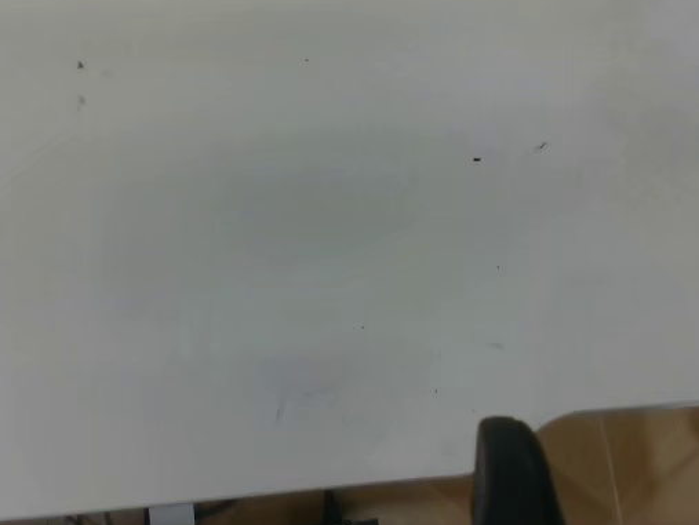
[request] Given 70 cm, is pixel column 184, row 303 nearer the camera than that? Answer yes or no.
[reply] yes
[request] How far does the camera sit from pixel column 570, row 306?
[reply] It's 41.5 cm away.
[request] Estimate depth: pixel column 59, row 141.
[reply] I'd say 43.2 cm.
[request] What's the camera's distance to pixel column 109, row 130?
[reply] Estimated at 43.5 cm.
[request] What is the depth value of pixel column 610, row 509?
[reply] 95.5 cm.
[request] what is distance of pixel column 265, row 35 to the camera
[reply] That's 45.2 cm.
